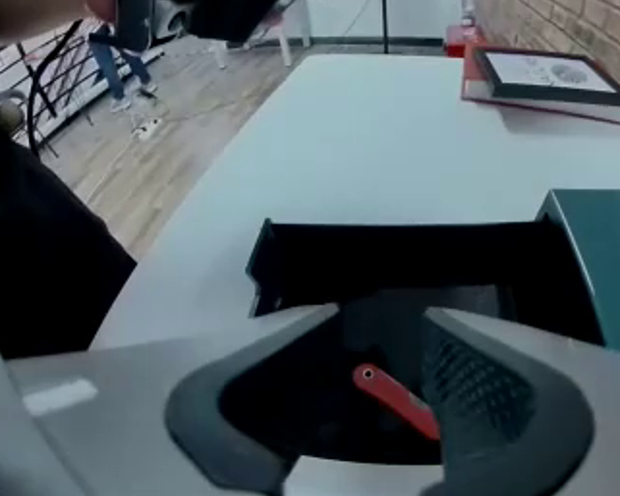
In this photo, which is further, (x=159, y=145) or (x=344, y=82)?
(x=159, y=145)

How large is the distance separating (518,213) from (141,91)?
307.4 cm

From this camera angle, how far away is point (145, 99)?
2.284 meters

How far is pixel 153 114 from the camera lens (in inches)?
81.26

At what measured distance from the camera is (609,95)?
19.8cm

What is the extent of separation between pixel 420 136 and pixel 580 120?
0.239 metres

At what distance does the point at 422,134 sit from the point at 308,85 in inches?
8.75

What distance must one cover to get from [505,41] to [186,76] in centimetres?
272.0

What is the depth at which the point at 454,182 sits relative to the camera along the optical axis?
0.247 meters

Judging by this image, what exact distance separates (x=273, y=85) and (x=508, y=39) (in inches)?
66.69

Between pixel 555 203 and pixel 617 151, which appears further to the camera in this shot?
pixel 617 151

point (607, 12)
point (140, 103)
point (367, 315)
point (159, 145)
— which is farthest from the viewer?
point (140, 103)

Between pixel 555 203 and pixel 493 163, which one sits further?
pixel 493 163

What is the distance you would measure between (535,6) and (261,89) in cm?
189.2

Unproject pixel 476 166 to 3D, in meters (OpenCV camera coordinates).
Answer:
(0.166, -0.076, 0.251)

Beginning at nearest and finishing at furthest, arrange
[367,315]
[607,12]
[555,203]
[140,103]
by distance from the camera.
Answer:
[555,203], [367,315], [607,12], [140,103]

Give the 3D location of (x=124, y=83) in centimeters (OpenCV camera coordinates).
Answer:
(-202.0, -153.0, 257.7)

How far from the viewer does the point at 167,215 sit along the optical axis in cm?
138.1

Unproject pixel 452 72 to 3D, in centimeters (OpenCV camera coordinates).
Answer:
(22.8, -28.3, 37.4)

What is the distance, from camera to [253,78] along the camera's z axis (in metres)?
2.162

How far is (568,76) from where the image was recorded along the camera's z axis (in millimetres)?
242

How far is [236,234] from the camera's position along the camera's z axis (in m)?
0.265

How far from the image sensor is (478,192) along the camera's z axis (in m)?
0.234
